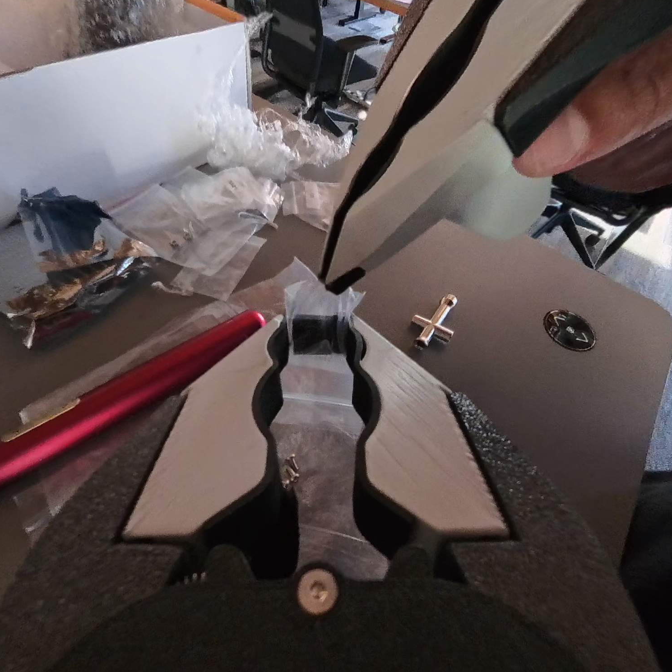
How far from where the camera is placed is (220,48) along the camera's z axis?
26.4cm

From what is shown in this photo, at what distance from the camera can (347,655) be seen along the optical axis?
0.141 feet

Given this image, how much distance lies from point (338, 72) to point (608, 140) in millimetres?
2229

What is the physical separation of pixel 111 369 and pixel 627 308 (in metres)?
0.344

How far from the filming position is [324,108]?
2194mm

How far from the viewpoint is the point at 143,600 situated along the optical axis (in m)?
0.047

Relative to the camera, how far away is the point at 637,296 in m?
0.286

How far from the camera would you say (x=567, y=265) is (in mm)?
295

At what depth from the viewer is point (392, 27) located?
3620 millimetres

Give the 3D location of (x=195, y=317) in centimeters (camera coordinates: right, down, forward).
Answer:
(-8.4, -1.0, 21.2)

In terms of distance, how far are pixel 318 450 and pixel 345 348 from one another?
6.8cm

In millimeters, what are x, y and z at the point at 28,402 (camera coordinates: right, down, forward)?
(-151, 33, 171)

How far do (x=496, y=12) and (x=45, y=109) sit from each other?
22.7 centimetres

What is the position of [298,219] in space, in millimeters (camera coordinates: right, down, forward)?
(-30, -87, 282)

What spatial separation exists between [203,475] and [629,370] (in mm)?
273

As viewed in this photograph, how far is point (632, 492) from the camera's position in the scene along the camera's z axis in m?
0.189

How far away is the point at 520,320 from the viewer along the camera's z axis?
25.1 centimetres

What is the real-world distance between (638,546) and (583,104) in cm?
18.5
